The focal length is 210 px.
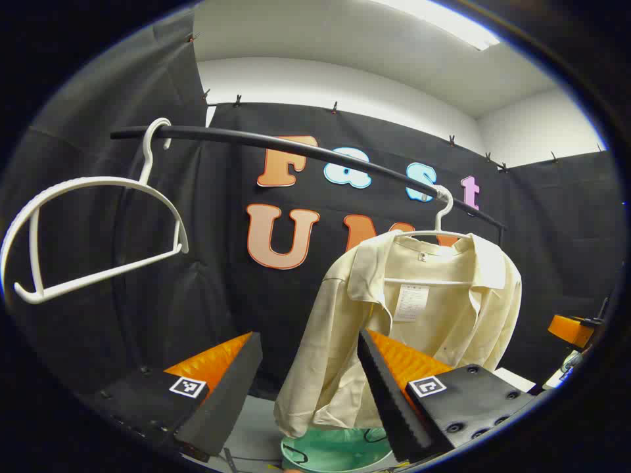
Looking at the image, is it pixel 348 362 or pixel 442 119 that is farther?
pixel 442 119

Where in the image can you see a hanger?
[438, 225]

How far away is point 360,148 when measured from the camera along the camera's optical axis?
1.058 m

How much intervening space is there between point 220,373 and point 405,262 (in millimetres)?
363

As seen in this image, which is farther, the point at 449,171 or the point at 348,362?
the point at 449,171

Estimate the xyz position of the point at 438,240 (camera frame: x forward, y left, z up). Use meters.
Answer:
(1.051, -0.703, -0.021)

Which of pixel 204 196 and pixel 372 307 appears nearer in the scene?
pixel 372 307

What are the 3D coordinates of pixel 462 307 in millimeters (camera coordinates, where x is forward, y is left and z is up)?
(302, -277, -150)

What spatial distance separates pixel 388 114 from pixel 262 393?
7.576ft

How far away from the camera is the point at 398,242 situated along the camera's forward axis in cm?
37.9

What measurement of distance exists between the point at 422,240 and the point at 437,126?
1.023 metres

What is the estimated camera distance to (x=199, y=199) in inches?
36.45

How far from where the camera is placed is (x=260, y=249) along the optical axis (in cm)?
99.8

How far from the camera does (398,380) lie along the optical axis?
7.1 centimetres

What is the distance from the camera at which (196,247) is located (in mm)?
929

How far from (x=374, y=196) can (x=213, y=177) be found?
848 mm

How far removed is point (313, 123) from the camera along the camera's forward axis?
1047 mm

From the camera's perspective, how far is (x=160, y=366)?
558 mm
